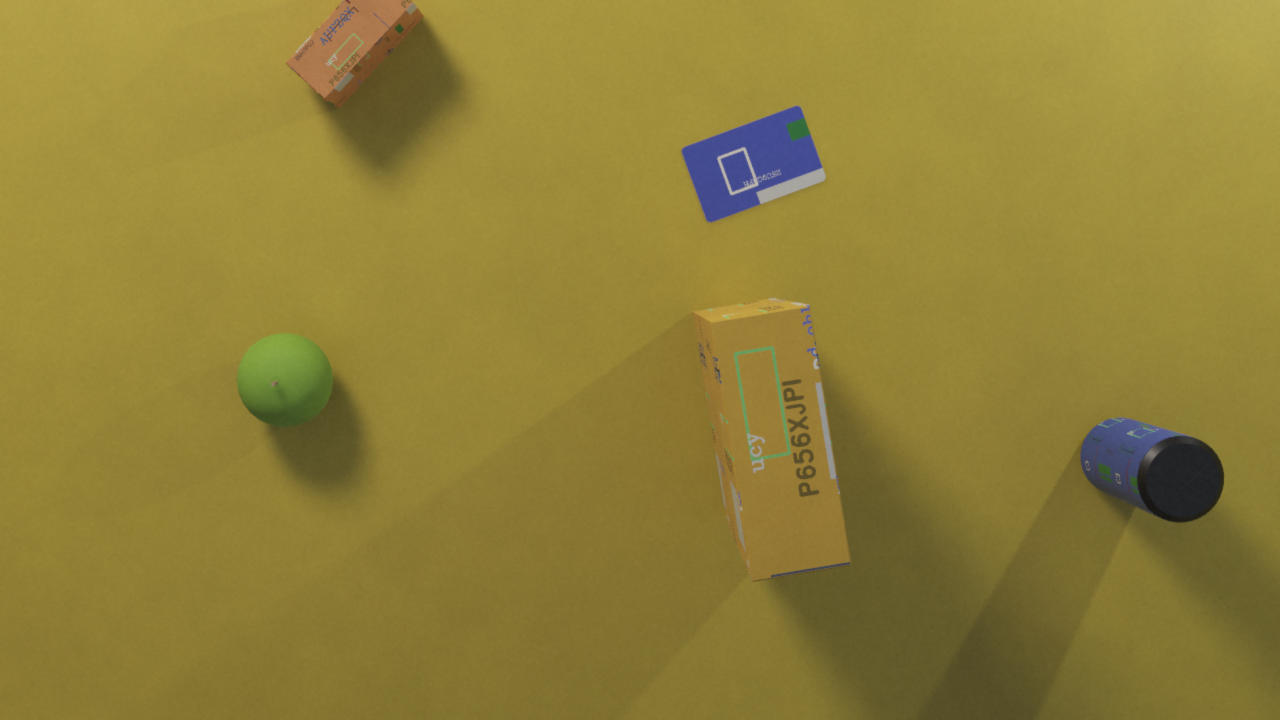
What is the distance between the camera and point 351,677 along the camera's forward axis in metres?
1.147

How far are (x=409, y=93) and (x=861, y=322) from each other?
1.125 ft

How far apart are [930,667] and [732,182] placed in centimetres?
36.0

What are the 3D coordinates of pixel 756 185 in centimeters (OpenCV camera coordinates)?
(7.9, -11.8, 113.2)

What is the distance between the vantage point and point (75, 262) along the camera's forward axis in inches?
44.46

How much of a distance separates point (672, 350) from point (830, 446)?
0.780ft

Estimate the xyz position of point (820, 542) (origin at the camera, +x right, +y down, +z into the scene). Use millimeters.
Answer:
(100, 101, 924)

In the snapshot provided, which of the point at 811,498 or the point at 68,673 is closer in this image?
the point at 811,498

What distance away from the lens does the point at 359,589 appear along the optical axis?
1.144 m

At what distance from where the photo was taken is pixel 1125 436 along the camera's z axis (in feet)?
3.514

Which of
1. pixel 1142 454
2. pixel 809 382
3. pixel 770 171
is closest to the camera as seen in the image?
pixel 809 382

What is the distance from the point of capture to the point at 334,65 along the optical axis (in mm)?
1069

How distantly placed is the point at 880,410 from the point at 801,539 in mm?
239

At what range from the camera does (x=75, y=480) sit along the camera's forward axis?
1137mm

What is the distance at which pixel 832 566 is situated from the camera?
3.035 ft

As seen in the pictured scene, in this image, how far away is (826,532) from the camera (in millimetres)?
924

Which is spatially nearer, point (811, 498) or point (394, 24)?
point (811, 498)
